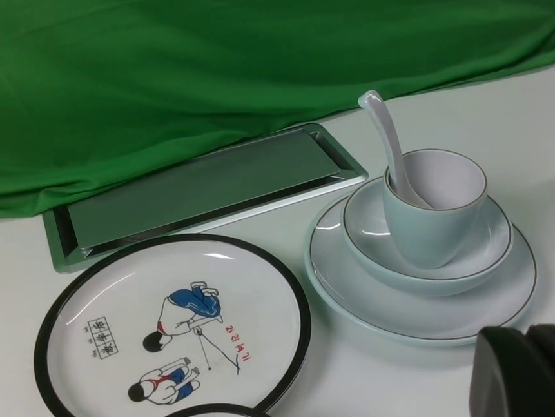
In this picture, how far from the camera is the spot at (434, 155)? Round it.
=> 17in
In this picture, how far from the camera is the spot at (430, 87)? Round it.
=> 27in
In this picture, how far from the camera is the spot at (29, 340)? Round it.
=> 17in
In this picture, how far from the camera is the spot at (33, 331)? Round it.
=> 17in
